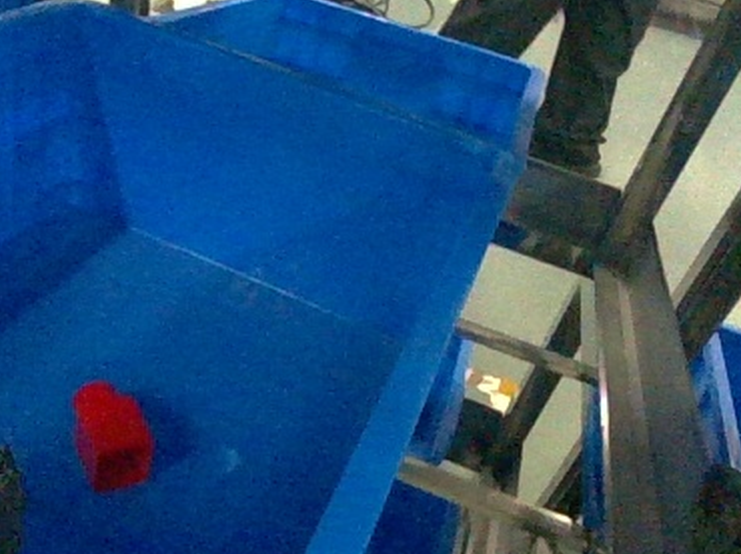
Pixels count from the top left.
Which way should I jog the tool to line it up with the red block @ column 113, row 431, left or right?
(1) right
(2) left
(2) left

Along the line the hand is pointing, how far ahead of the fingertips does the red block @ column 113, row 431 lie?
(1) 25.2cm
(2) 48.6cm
(1) 25.2cm

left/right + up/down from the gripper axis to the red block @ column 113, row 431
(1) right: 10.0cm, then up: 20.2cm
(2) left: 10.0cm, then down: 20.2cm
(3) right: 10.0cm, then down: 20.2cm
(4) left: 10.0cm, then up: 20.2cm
(2) left: 10.0cm, then down: 20.2cm

